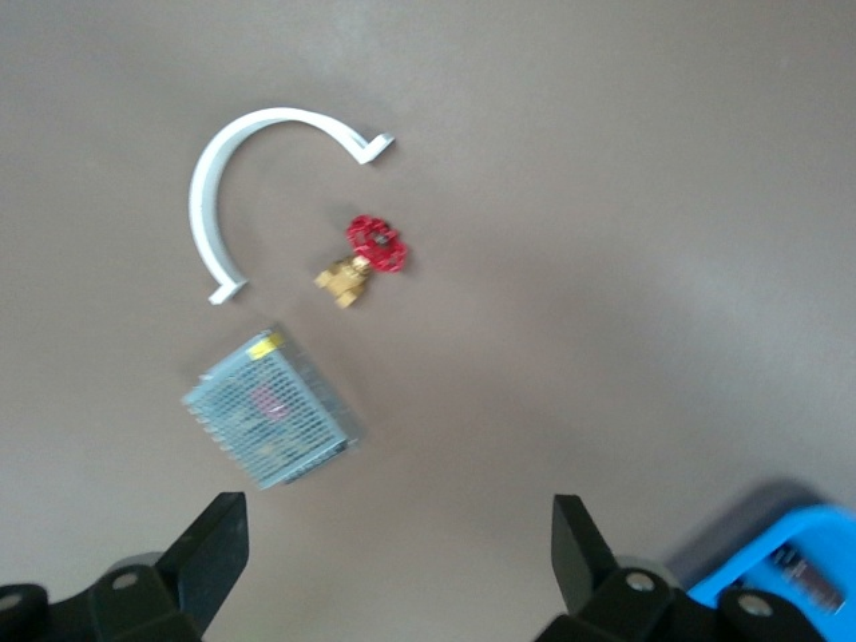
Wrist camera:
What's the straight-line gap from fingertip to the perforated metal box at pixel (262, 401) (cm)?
31.5 cm, roughly.

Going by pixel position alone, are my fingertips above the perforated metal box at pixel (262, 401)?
No.

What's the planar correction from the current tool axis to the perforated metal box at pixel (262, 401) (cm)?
Move 13.7 cm left and 2.8 cm down.

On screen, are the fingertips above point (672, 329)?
No.

